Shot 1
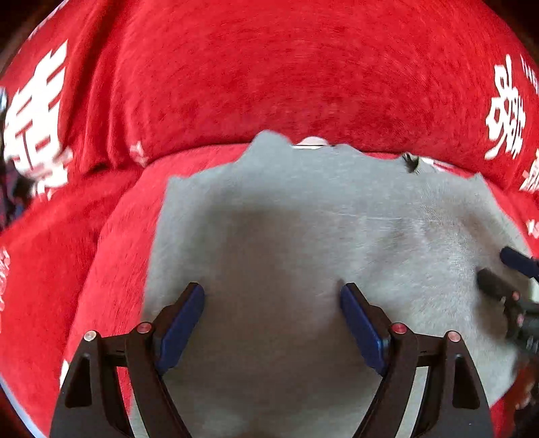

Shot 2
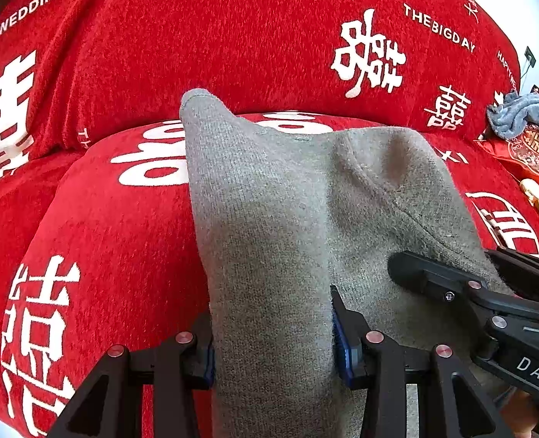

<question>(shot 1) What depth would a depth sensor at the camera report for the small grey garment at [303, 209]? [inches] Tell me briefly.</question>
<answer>Looks like 5.9 inches.</answer>
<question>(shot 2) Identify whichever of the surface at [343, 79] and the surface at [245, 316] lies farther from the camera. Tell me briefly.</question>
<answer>The more distant is the surface at [343, 79].</answer>
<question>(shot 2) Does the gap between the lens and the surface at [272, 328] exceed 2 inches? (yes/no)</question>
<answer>yes</answer>
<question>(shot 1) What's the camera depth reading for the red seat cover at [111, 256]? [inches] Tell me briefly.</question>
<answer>6.3 inches from the camera.</answer>
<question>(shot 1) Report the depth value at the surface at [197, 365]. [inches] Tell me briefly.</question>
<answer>The camera is 3.7 inches from the surface at [197, 365].</answer>
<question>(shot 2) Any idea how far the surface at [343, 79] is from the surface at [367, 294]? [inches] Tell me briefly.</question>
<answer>Roughly 16.7 inches.</answer>
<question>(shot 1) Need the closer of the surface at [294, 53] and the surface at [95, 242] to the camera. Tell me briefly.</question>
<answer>The surface at [294, 53] is closest.</answer>
